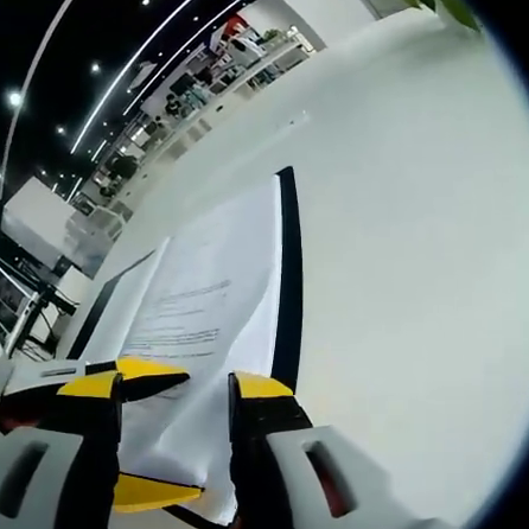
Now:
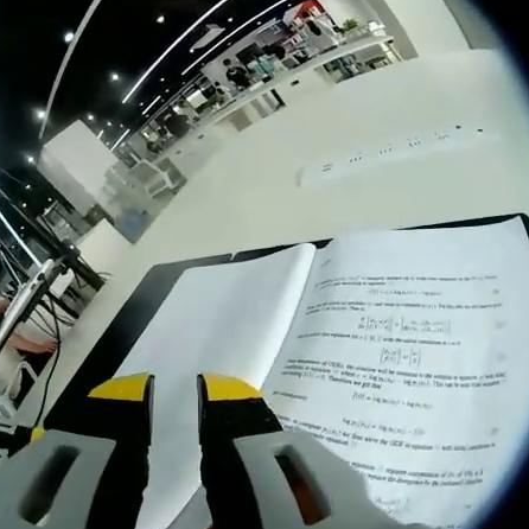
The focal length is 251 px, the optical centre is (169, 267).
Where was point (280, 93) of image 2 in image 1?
[207, 120]
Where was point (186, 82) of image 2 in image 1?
[129, 122]
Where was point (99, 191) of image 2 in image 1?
[62, 243]
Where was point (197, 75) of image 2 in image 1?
[138, 113]
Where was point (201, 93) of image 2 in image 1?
[143, 130]
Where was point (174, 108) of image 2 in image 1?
[121, 149]
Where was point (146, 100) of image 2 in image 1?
[93, 146]
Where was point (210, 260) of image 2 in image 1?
[136, 263]
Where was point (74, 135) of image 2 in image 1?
[30, 192]
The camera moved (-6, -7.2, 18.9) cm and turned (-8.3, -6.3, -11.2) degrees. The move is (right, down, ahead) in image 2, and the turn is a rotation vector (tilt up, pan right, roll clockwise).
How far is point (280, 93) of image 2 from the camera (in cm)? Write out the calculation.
Same point in image 1: (207, 120)
Lens distortion: too large to triangulate
Estimated depth: about 156.2 cm
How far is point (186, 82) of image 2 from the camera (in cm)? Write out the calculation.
Same point in image 1: (129, 122)
Lens distortion: too large to triangulate
Estimated depth: about 397.6 cm
